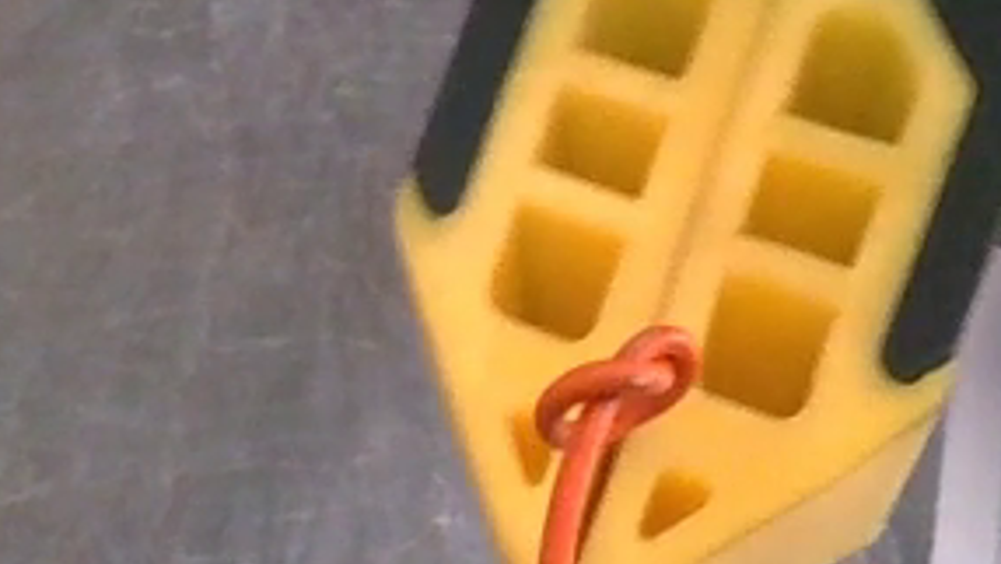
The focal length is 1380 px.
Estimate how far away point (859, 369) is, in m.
0.113
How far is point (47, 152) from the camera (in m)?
0.488
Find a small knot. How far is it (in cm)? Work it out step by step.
Position in the image: (645, 380)
Endpoints: (539, 434), (694, 352)
Size in the image = √((694 - 539)² + (434 - 352)²) = 175 px
True size ≈ 1.4 cm
Distance from the camera = focal length · true size / size in the image = 1380 · 1.4 / 175 = 11.0 cm
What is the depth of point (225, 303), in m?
0.448
